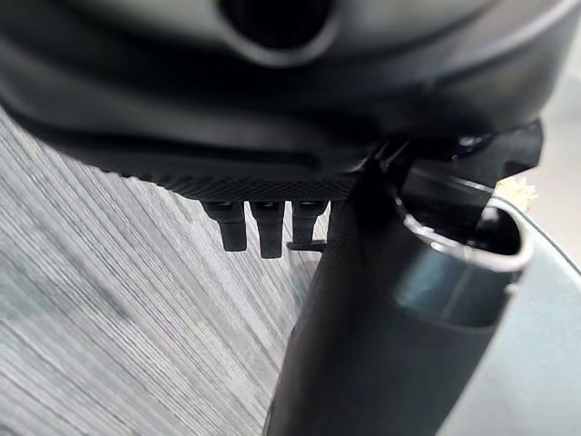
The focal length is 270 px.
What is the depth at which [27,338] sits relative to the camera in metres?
0.194

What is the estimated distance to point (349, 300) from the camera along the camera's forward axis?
0.061m

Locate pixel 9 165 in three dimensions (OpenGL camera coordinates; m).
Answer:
(-0.219, 0.047, -0.201)

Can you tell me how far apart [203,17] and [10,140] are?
0.266m

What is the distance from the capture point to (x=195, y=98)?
1.97 inches

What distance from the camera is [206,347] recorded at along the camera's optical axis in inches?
13.25

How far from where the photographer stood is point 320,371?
70mm

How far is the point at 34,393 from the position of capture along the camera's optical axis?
0.191 meters

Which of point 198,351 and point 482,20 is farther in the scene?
point 198,351

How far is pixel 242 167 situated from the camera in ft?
0.206

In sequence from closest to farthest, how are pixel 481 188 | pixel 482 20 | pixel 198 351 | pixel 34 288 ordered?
1. pixel 482 20
2. pixel 481 188
3. pixel 34 288
4. pixel 198 351

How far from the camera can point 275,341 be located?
0.465 meters

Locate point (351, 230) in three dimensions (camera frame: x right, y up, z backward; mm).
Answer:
(11, 0, -63)

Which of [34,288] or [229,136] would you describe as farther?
[34,288]

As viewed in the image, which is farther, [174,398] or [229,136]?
[174,398]

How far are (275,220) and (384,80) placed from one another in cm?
8.0

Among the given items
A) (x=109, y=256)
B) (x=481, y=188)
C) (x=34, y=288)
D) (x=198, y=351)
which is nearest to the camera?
(x=481, y=188)

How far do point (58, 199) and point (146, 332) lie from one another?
144 mm

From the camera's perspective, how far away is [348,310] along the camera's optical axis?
62 mm

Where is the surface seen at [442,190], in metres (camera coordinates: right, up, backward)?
(0.032, 0.009, -0.064)

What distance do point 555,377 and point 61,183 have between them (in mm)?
693

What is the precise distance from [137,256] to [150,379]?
0.396 feet

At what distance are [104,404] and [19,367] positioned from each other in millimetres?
74
